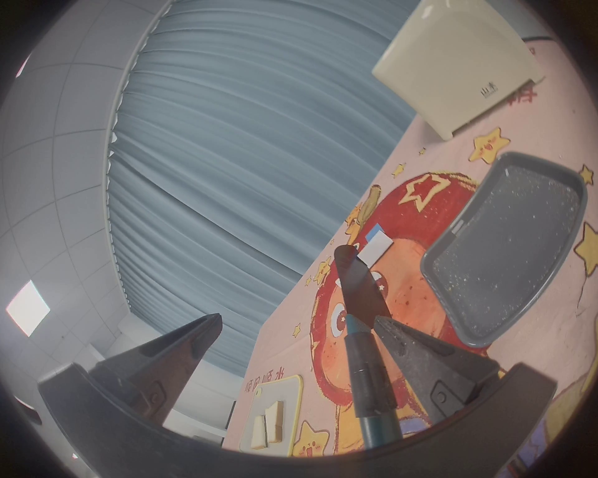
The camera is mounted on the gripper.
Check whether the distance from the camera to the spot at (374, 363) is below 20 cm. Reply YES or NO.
YES
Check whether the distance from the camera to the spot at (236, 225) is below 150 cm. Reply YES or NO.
YES
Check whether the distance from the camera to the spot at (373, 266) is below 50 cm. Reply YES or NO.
YES
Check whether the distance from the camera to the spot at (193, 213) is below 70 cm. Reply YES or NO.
NO
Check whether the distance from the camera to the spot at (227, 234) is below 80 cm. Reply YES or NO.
NO
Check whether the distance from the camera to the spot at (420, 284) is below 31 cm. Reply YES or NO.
YES
